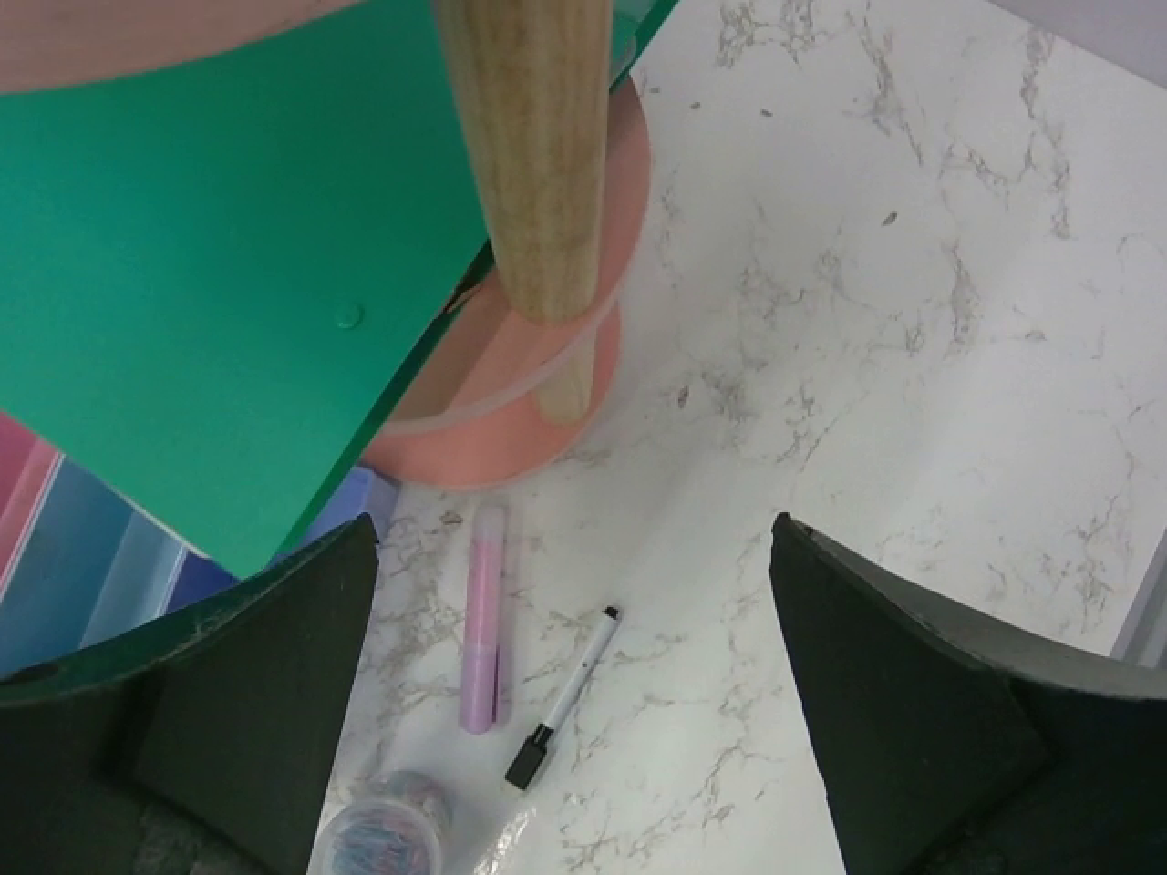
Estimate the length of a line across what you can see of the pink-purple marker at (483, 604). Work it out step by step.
Physical span ≈ 11.9 cm
Opposite edges: (477, 733), (488, 504)
Span in the image = sqrt((488 - 477)^2 + (733 - 504)^2) = 229 px
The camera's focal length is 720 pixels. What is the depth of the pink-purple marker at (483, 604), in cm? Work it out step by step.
Depth = focal length * physical span / span in the image = 720 * 11.9 / 229 = 37.4 cm
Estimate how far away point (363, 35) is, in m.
0.217
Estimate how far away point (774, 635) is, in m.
0.394
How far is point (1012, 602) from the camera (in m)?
0.398
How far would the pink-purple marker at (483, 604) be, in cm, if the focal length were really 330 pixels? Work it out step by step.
Depth = focal length * physical span / span in the image = 330 * 11.9 / 229 = 17.1 cm
